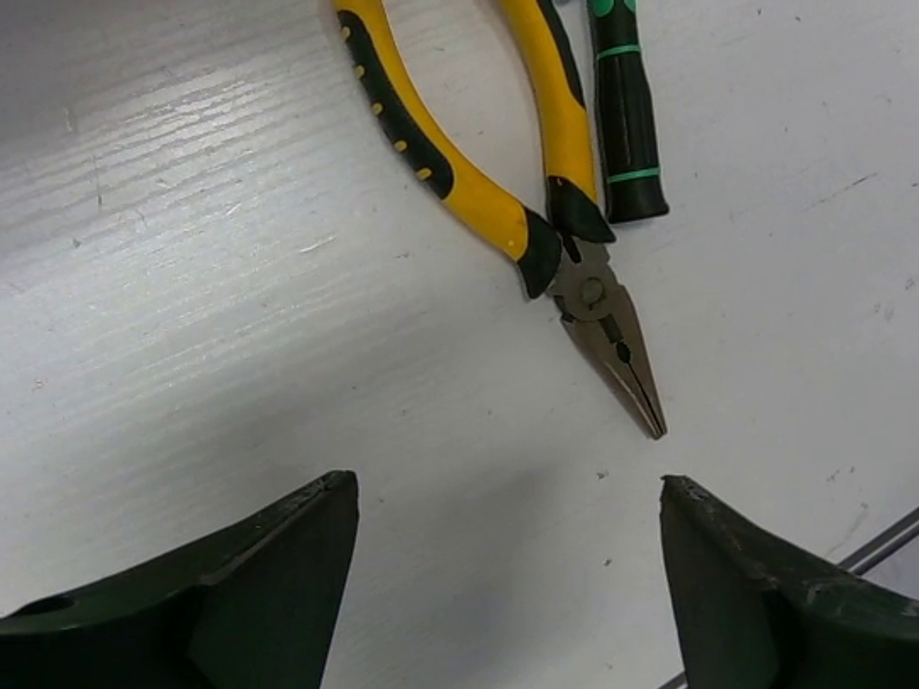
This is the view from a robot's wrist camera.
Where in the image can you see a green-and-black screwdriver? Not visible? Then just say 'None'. 624,119
